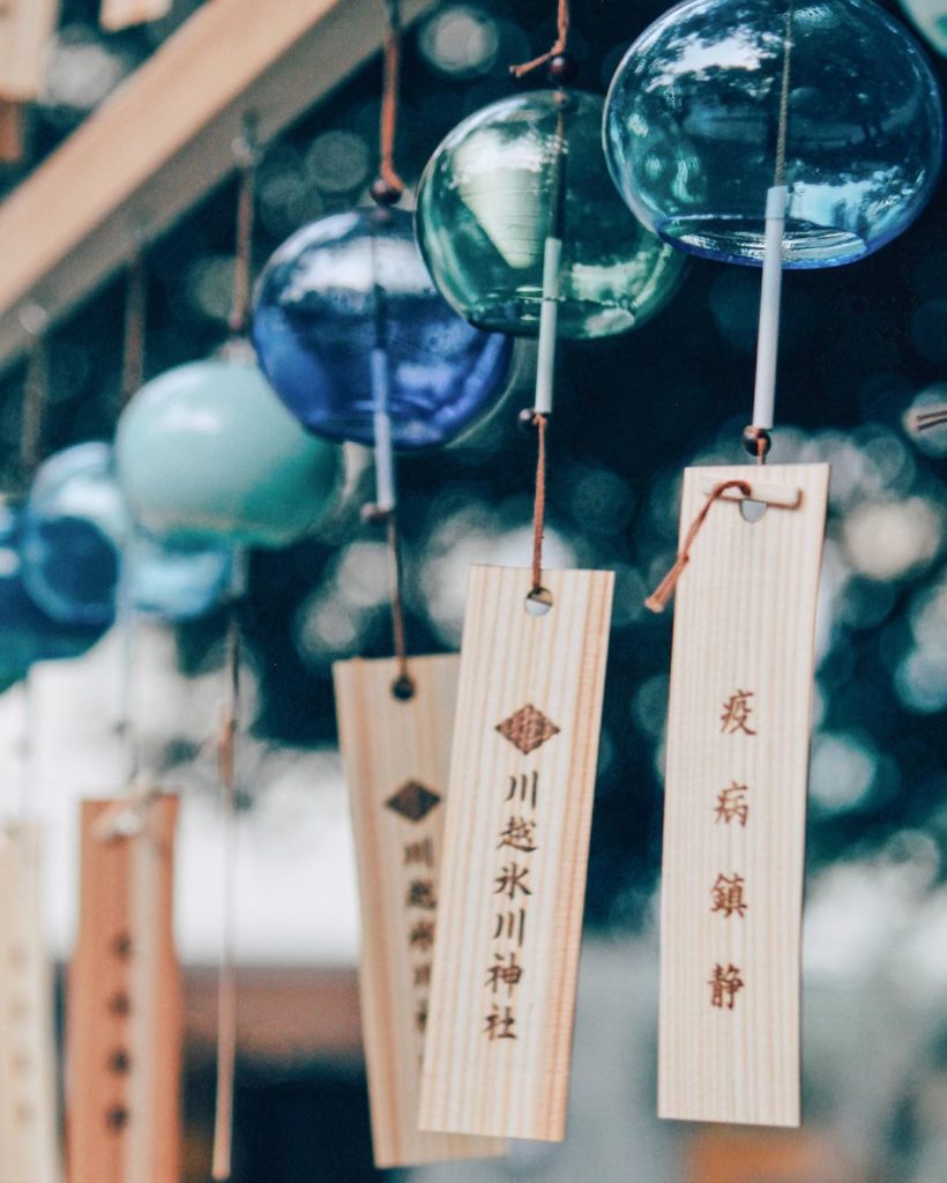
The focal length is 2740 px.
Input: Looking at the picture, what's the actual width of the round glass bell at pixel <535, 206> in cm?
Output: Something like 7.6 centimeters.
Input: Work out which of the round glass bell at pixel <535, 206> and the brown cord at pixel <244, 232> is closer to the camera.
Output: The round glass bell.
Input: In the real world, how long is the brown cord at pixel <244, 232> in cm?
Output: Looks like 8.1 centimeters.
